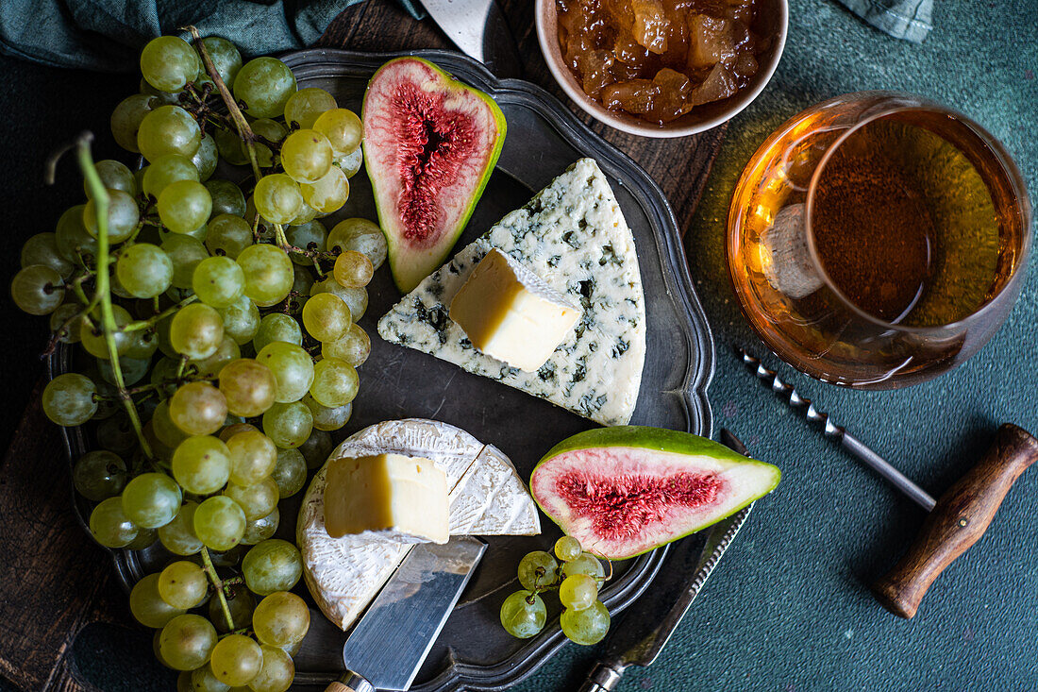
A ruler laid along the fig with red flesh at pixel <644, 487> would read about 3.3 inches.
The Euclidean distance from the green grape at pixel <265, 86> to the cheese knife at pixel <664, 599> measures 8.6 inches.
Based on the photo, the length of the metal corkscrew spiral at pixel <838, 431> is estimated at 3.6 inches.
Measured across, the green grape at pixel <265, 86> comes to 0.8 inches.
